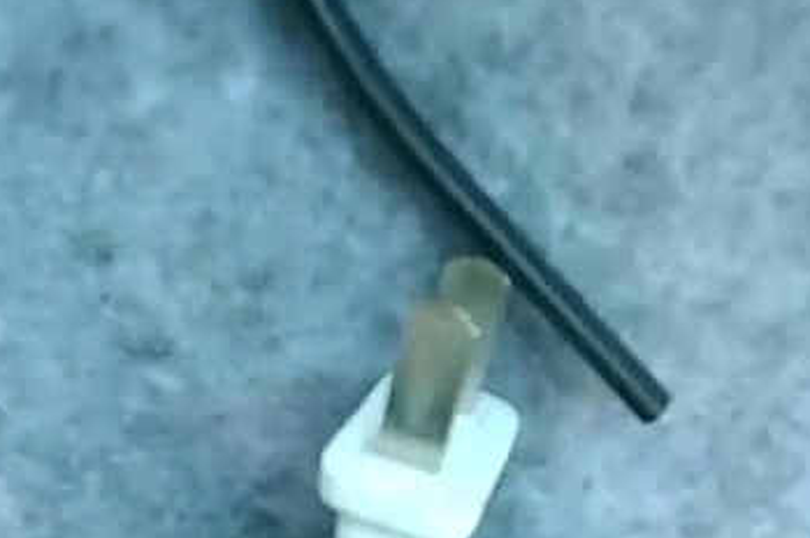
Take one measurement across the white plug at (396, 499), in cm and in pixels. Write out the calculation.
Real size: about 1.5 cm
Edges: (321, 466), (472, 534)
Apparent size = sqrt((472 - 321)^2 + (534 - 466)^2) = 166 px
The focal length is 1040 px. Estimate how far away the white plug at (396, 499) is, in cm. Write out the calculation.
Distance from the camera = focal length * real size / apparent size = 1040 * 1.5 / 166 = 9.4 cm
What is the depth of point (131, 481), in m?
0.112
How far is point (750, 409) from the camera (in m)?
0.107
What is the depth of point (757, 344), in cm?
10.4
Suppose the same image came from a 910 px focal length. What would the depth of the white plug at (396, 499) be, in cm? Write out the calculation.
Distance from the camera = focal length * real size / apparent size = 910 * 1.5 / 166 = 8.2 cm
